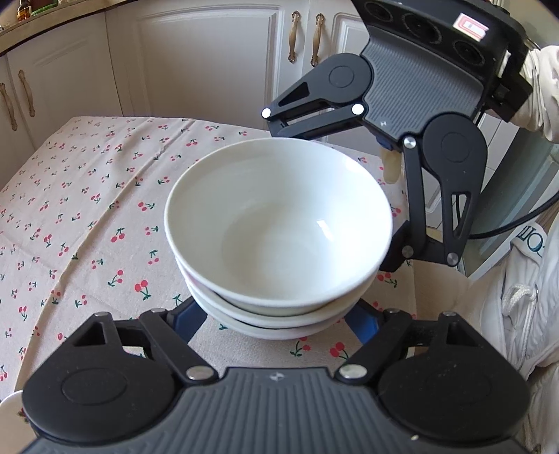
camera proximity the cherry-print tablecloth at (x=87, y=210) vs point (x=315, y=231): point (x=315, y=231)
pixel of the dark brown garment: no dark brown garment visible
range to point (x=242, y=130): 31.9 cm
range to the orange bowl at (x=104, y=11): not visible
